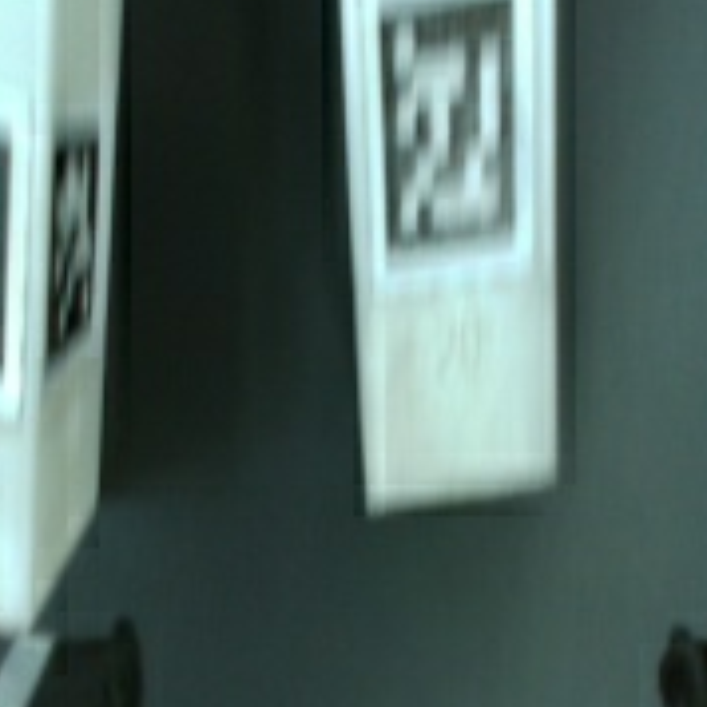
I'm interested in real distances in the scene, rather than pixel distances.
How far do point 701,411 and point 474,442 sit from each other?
65mm

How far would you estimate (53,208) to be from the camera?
95 millimetres

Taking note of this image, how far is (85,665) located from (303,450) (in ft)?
0.191

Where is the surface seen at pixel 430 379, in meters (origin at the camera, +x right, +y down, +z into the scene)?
(0.012, 0.002, 0.096)

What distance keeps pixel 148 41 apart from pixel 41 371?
0.041 metres

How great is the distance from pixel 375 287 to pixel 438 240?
10 millimetres

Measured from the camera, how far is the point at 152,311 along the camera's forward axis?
0.124m

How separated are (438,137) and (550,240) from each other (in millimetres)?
19

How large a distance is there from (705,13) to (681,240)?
0.025 m

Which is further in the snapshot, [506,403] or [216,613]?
[216,613]

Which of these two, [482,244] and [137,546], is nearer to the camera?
[482,244]

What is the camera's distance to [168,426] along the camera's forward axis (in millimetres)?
128

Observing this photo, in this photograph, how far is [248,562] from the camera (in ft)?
0.435

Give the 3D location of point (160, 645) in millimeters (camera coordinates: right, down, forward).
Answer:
(-41, 35, 134)

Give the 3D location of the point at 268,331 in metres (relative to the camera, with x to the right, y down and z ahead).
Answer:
(-0.017, -0.002, 0.126)

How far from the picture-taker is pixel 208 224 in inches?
4.81

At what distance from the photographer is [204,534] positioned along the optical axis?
0.431 feet

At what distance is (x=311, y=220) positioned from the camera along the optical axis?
12.3cm

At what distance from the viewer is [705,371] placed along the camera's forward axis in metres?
0.131

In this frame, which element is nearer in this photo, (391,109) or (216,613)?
(391,109)

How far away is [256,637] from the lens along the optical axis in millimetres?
135
